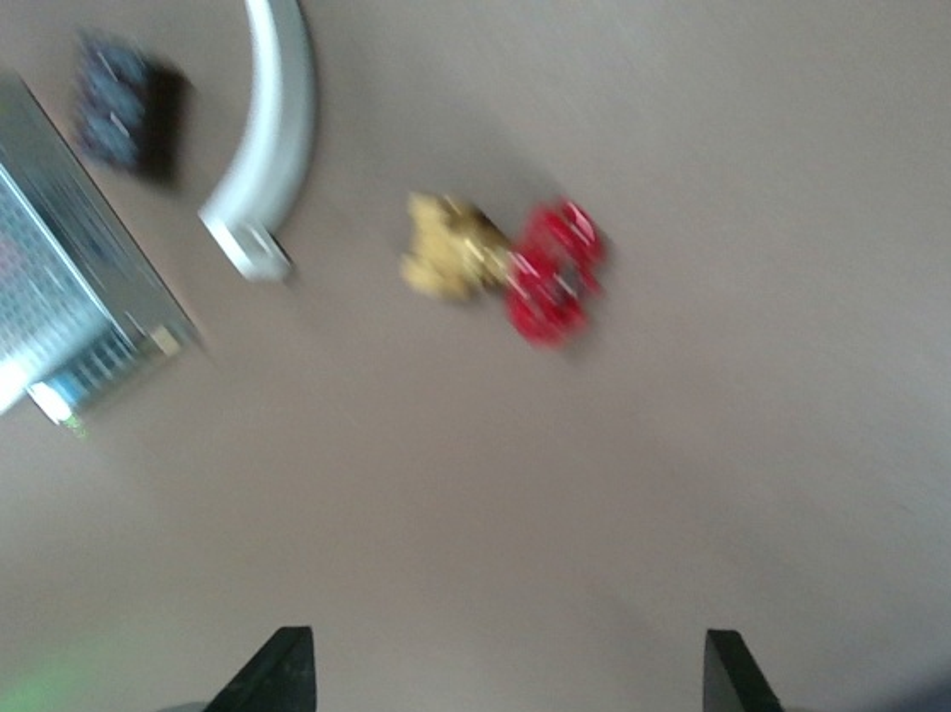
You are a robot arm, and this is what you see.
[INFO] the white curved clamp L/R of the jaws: left
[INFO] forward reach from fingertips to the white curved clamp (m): 0.114
